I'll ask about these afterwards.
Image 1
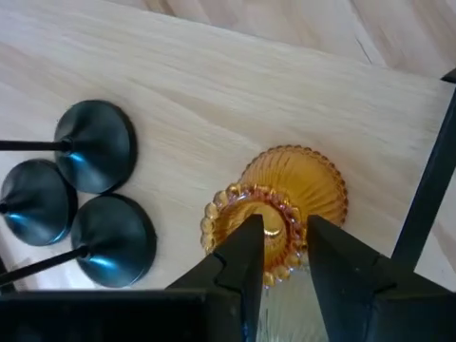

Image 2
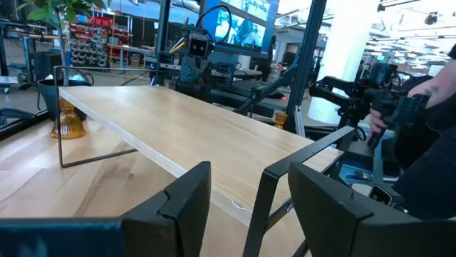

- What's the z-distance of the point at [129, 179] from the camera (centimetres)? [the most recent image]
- 38.7 centimeters
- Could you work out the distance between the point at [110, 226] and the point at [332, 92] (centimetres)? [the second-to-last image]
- 16.9 centimeters
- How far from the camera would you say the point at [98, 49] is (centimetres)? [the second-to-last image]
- 22.8 centimeters
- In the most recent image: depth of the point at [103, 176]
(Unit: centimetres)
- 37.4 centimeters
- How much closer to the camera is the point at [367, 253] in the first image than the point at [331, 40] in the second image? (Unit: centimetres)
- 262.5 centimeters
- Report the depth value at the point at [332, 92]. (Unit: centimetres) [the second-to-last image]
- 17.5 centimeters
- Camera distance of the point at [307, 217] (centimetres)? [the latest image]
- 8.7 centimeters
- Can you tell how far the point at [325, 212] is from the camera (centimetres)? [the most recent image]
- 7.4 centimeters
